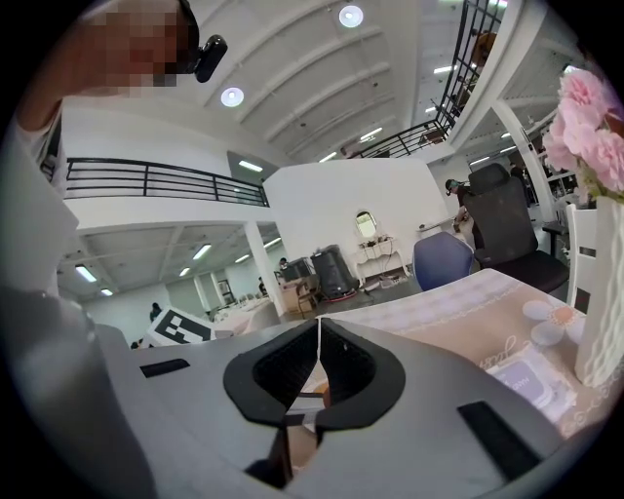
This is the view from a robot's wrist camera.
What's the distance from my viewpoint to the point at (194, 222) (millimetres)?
2081

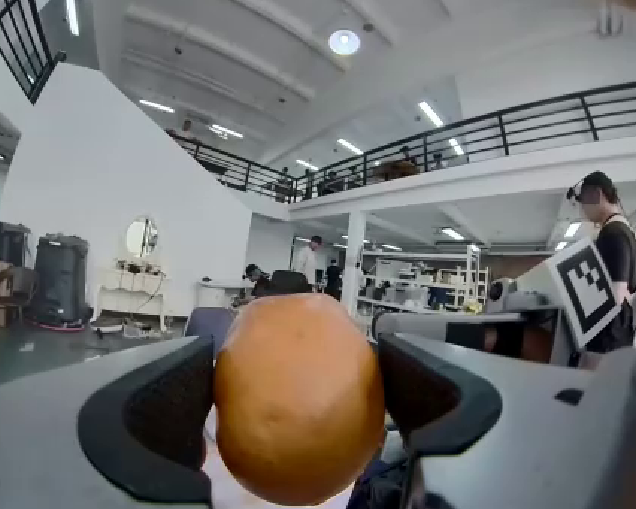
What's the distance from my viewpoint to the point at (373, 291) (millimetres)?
3888

